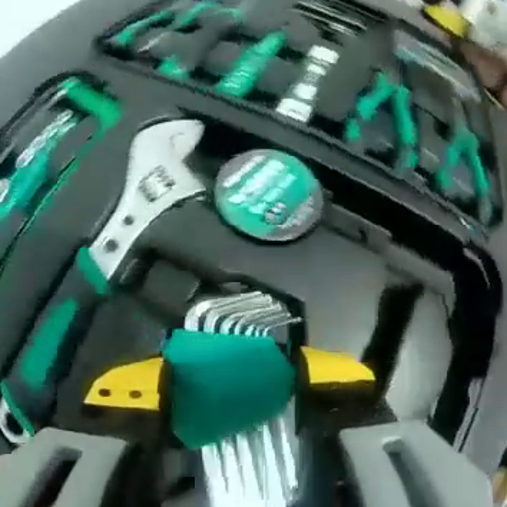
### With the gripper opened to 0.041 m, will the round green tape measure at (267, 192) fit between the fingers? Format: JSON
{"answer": false}

